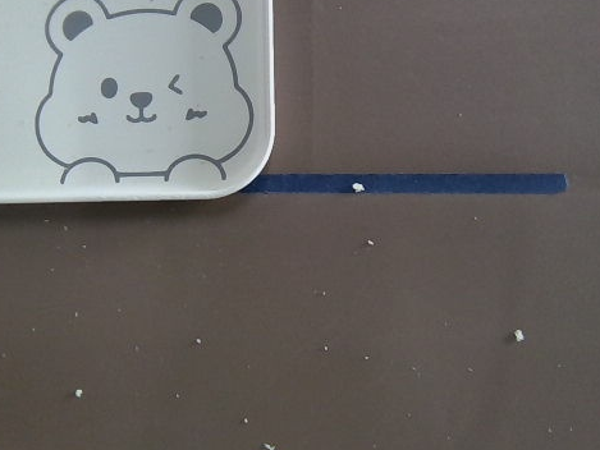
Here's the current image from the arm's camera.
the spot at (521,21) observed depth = 11.5 inches
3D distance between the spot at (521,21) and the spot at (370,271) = 5.7 inches
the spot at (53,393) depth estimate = 12.3 inches
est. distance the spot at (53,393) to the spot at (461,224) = 9.0 inches
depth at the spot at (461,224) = 11.5 inches
